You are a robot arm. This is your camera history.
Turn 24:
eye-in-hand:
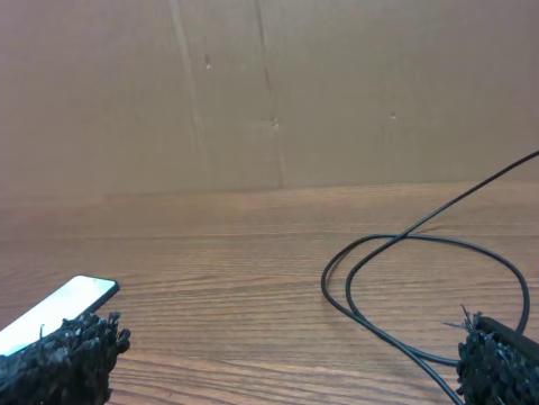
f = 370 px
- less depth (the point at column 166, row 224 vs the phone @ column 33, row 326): phone @ column 33, row 326
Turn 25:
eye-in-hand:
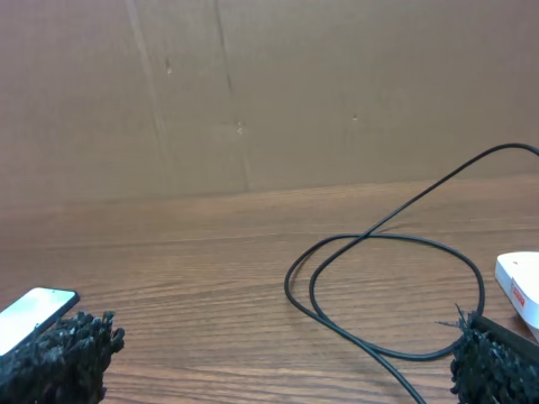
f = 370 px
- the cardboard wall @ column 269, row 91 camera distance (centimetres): 56.4
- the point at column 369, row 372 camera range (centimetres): 28.6
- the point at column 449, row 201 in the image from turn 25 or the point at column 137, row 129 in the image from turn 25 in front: point at column 449, row 201 in the image from turn 25
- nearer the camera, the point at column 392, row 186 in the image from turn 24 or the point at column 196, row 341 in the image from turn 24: point at column 196, row 341 in the image from turn 24
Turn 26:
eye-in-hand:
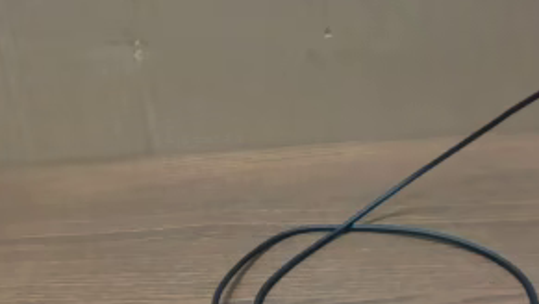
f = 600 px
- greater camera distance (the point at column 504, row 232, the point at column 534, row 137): point at column 534, row 137
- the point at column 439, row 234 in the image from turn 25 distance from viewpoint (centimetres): 43.4
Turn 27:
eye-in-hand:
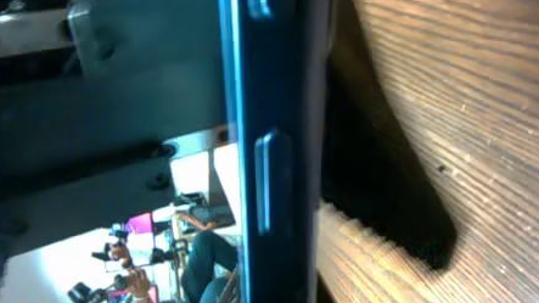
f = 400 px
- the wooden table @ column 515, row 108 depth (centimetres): 14.5
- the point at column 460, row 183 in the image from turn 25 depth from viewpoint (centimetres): 54.3
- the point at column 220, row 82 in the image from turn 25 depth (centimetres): 57.2
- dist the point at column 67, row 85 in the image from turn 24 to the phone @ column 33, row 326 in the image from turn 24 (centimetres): 43.8
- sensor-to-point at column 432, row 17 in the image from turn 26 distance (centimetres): 56.4
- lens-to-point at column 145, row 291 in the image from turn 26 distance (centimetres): 41.9
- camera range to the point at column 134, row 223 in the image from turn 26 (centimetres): 50.7
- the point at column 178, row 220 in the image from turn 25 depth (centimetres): 58.5
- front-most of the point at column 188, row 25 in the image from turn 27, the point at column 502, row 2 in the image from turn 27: point at column 188, row 25 in the image from turn 27
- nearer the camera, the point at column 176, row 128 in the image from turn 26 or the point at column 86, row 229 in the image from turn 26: point at column 86, row 229 in the image from turn 26
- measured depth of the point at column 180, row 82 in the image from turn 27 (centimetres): 11.6
